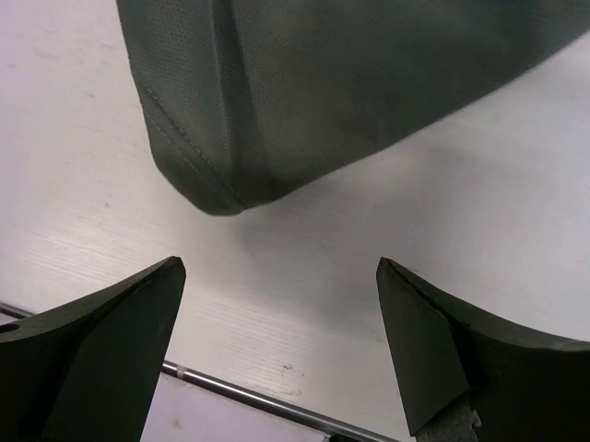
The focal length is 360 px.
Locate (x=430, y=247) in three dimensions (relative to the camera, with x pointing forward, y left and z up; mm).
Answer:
(172, -64, -10)

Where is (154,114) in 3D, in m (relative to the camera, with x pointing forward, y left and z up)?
(0.165, 0.065, 0.052)

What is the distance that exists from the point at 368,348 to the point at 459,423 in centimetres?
14.6

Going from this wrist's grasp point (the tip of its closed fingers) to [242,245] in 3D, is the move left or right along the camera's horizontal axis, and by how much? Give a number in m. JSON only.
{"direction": "left", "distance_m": 0.022}

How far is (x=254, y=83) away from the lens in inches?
5.66

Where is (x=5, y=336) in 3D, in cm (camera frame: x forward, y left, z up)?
(6.8, 5.5, -2.1)

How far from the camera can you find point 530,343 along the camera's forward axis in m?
0.065

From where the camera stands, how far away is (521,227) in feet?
0.512

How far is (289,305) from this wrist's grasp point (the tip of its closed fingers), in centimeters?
7.2

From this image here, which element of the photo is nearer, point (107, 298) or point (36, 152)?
point (107, 298)

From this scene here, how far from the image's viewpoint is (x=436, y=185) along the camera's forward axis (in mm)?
154

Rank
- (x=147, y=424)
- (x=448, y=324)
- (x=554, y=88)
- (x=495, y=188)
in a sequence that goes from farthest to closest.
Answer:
1. (x=147, y=424)
2. (x=495, y=188)
3. (x=554, y=88)
4. (x=448, y=324)

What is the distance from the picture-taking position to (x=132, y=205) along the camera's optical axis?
0.654ft

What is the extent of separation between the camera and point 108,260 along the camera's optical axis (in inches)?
9.01

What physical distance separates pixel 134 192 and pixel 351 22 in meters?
0.137

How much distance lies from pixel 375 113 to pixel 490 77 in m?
0.042

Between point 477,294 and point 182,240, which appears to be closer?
point 477,294

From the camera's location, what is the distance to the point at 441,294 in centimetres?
10.4

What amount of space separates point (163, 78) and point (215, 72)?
0.025 meters

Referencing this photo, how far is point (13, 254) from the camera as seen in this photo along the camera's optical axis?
24.8 centimetres

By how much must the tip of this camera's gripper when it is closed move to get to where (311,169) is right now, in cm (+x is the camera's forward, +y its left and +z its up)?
(1.3, -1.3, 4.2)

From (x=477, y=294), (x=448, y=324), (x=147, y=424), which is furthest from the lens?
(x=147, y=424)

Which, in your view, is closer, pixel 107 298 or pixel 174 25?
pixel 107 298

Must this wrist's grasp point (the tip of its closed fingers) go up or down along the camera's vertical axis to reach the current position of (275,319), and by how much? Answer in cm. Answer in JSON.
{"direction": "down", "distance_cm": 4.2}

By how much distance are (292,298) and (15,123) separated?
175 mm

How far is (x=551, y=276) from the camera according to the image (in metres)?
0.166

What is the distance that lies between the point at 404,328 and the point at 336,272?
3.08 inches
